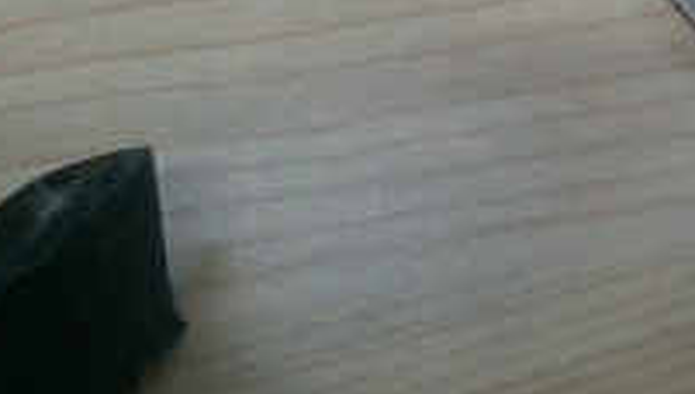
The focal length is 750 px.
How far away from the viewer does the spot at (x=243, y=205) sit (metres)? Answer: 0.110 m.
The spot at (x=15, y=1) or the spot at (x=247, y=292), farther from camera? Answer: The spot at (x=15, y=1).
Could you estimate how far the spot at (x=250, y=209) is from the camera (metres)? Answer: 0.109 m.
